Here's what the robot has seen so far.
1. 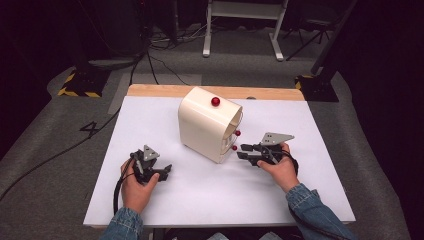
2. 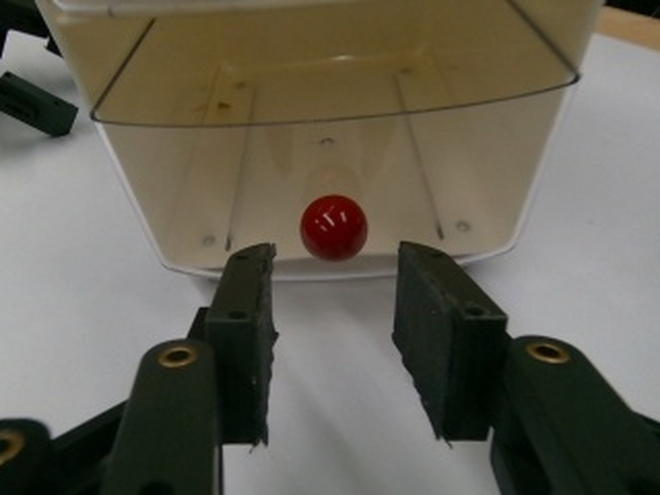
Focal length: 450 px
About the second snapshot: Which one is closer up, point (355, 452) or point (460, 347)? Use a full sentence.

Comparing point (355, 452) with point (460, 347), the nearer to the camera is point (460, 347).

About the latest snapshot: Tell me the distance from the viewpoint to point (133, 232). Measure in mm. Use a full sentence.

Judging by eye, point (133, 232) is 196 mm from the camera.

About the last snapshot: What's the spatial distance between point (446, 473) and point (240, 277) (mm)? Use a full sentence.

Point (446, 473) and point (240, 277) sit about 84 mm from each other.

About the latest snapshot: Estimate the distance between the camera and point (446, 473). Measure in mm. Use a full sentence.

The picture puts point (446, 473) at a depth of 125 mm.

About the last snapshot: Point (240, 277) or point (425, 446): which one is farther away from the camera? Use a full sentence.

Of the pair point (240, 277) and point (425, 446), the one farther out is point (425, 446).

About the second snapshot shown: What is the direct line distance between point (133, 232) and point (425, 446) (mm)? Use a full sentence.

In the real scene, point (133, 232) and point (425, 446) are separated by 148 mm, point to point.

